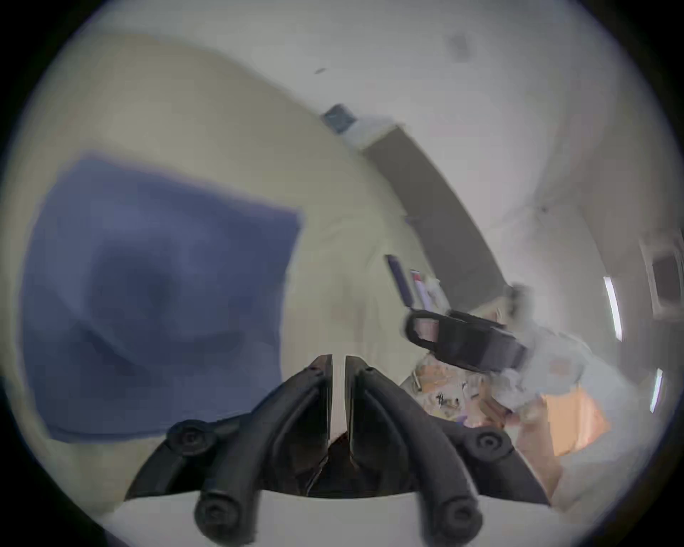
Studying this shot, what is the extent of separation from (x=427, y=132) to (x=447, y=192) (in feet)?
1.649

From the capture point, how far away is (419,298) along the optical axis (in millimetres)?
632

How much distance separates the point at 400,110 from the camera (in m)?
0.830

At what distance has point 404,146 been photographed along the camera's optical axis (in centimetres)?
84.9

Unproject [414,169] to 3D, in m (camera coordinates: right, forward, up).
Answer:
(0.351, 0.859, 0.511)

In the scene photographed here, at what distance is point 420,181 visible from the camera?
859 millimetres

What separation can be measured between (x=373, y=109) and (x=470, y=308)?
1.130 meters

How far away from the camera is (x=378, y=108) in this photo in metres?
0.826

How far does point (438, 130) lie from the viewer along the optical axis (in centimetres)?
95.0

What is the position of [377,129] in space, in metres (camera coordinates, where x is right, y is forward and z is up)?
(0.195, 0.921, 0.797)

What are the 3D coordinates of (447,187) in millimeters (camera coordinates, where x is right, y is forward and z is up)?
(493, 808, 408)

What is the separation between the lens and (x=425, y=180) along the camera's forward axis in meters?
0.849

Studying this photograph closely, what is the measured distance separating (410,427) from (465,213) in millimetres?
976

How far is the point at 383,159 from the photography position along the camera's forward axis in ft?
2.969

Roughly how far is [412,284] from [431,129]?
1.014 meters

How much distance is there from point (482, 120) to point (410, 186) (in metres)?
0.840

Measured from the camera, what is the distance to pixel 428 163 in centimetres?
82.8
